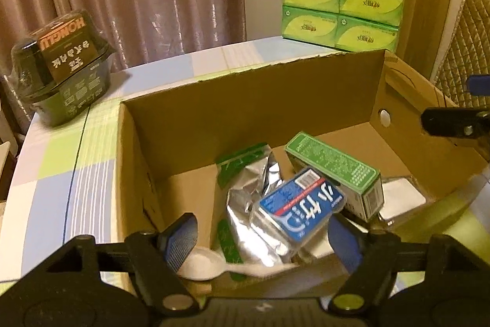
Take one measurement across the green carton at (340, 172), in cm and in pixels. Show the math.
Physical size ≈ 12.5 cm
Edges: (294, 136), (383, 206)
Apparent size = sqrt((383 - 294)^2 + (206 - 136)^2) = 113 px
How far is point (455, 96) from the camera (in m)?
0.825
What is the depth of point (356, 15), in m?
0.541
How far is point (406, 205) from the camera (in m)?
0.291
